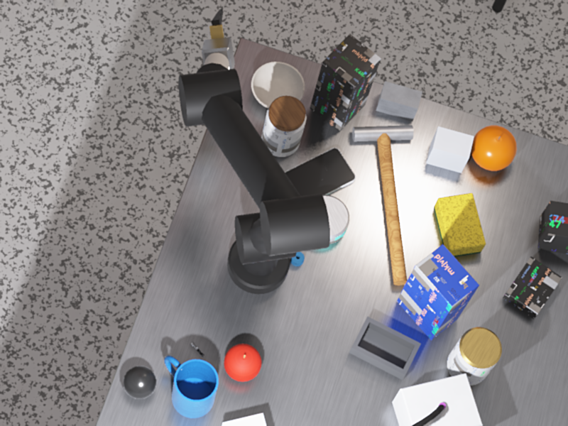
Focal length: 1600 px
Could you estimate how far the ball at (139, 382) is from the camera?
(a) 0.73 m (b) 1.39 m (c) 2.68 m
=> c
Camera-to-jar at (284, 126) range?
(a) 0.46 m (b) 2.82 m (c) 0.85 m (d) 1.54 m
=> b
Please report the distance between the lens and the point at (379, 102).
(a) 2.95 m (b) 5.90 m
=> a
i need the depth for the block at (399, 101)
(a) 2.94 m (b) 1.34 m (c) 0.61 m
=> a
